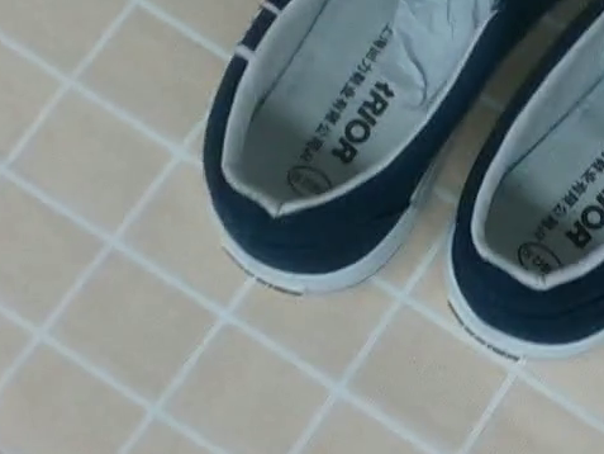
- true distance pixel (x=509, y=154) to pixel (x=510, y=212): 2.2 cm
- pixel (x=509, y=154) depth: 36.2 cm
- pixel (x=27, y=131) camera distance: 42.5 cm
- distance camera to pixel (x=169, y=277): 41.0 cm
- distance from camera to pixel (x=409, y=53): 38.1 cm
